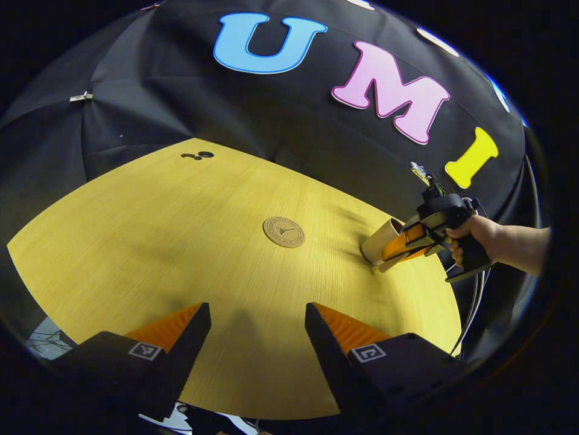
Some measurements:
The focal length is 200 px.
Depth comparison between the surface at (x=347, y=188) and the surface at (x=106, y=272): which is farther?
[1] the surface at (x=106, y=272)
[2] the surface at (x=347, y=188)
2
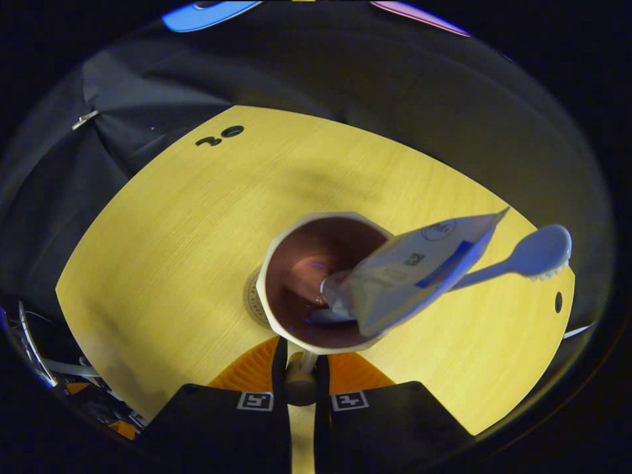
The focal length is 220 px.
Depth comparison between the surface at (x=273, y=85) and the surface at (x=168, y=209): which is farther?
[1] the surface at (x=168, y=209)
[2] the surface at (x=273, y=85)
2
